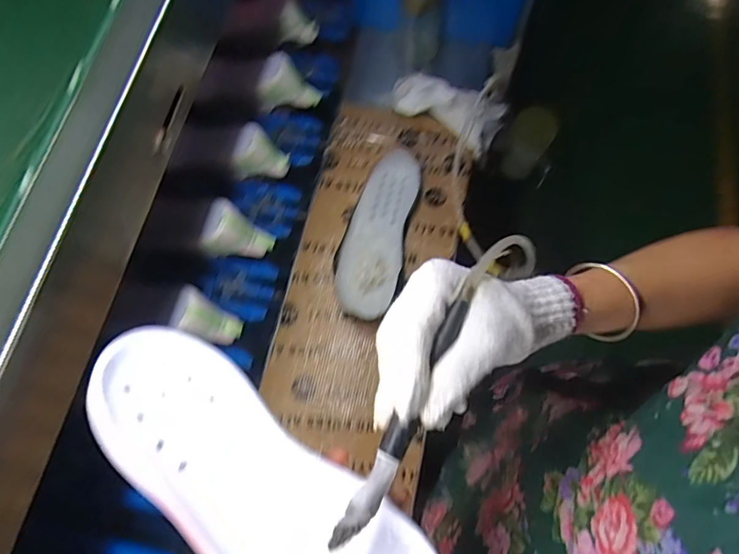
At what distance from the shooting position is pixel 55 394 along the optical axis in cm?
64.0

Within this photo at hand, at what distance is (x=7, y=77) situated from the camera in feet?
1.223

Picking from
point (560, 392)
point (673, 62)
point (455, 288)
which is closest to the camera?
point (455, 288)

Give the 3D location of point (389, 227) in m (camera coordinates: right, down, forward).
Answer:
(0.029, -0.074, 0.701)

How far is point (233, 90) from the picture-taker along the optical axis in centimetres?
76.2

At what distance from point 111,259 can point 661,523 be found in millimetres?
691

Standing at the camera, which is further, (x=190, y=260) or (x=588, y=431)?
(x=190, y=260)

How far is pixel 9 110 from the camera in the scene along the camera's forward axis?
0.371 m

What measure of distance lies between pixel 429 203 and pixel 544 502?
464mm

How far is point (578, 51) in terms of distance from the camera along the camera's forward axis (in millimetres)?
718

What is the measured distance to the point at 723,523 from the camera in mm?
193

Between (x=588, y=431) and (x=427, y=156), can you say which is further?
(x=427, y=156)

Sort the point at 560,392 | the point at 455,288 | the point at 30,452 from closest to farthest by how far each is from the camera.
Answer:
the point at 455,288
the point at 560,392
the point at 30,452

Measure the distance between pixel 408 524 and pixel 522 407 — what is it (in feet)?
0.971

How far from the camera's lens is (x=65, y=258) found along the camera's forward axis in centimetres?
64.6

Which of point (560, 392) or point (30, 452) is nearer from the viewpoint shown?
point (560, 392)

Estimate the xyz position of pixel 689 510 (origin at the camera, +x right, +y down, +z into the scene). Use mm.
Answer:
(142, 104, 210)

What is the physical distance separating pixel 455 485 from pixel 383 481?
0.344m

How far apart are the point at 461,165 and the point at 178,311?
46.5cm

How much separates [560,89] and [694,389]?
71.0 centimetres

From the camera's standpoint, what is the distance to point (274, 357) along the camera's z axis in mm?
663

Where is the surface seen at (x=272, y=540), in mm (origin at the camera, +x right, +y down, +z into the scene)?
(-58, 158, 286)

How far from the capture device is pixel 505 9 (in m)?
0.680
